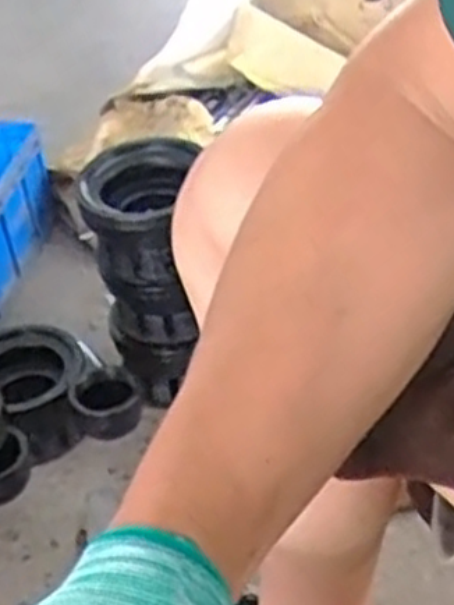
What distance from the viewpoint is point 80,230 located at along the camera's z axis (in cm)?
129.9

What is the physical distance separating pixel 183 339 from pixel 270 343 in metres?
0.66

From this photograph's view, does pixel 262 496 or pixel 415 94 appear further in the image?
pixel 415 94

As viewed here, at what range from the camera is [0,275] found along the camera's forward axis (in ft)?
4.04

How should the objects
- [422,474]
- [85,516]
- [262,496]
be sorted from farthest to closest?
[85,516], [422,474], [262,496]

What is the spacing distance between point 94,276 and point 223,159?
785 millimetres

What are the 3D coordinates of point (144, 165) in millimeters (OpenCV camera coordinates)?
(-87, -142, 979)

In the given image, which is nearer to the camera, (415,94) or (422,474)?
(415,94)

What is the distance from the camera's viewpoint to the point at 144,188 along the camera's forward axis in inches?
38.86

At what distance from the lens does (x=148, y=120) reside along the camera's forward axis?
1.42m

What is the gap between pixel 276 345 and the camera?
1.112ft

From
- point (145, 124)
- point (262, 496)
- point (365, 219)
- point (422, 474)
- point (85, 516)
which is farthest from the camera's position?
point (145, 124)

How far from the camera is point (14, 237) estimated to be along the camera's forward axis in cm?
126.3

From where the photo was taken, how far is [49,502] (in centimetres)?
95.6

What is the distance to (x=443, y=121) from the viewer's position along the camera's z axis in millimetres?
378

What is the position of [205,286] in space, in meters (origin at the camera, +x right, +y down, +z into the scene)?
(-0.012, -0.009, 0.505)

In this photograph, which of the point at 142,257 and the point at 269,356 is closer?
the point at 269,356

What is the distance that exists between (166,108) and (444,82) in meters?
1.06

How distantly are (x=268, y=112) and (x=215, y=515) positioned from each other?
25.0cm

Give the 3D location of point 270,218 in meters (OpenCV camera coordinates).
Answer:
(0.017, -0.034, 0.383)

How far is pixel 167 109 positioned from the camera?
139.6 centimetres

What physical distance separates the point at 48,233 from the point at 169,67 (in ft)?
1.01

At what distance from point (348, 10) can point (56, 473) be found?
2.835 ft
